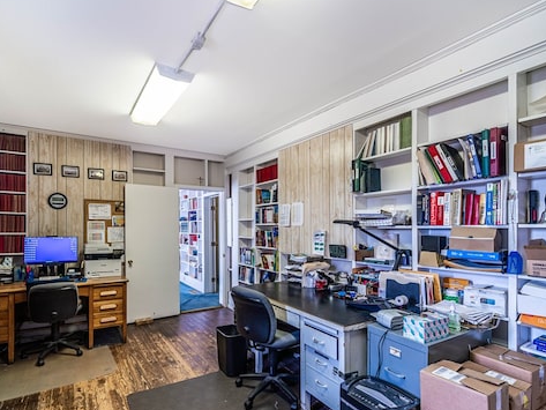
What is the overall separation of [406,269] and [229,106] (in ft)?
7.68

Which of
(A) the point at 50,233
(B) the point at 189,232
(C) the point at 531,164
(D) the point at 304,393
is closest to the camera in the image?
(C) the point at 531,164

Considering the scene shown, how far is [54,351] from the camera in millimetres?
3195

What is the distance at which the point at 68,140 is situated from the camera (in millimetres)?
4051

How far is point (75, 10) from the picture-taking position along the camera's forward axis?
178 cm

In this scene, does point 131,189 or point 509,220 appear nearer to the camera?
point 509,220

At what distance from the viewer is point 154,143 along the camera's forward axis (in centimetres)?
463

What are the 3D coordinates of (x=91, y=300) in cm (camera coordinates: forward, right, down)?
(339, -211, 112)

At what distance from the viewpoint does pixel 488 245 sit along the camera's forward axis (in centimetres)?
207

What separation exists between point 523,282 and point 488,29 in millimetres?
1632

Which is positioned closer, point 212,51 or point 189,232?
point 212,51

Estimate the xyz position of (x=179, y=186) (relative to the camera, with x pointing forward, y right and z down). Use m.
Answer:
(4.87, -1.52, -0.29)

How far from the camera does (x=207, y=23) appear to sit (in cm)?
195

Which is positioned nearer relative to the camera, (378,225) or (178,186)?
(378,225)

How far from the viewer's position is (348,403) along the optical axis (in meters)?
1.71

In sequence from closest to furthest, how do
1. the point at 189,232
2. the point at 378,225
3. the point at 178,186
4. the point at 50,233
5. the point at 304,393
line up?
the point at 304,393 < the point at 378,225 < the point at 50,233 < the point at 178,186 < the point at 189,232

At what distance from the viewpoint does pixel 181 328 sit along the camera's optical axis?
4.07 meters

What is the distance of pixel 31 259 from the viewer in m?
3.47

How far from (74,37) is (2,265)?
3.00 meters

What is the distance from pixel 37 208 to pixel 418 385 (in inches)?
176

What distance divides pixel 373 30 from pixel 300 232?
2.19m

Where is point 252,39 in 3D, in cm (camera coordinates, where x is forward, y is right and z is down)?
(213, -15, -111)

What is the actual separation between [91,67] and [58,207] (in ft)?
7.72
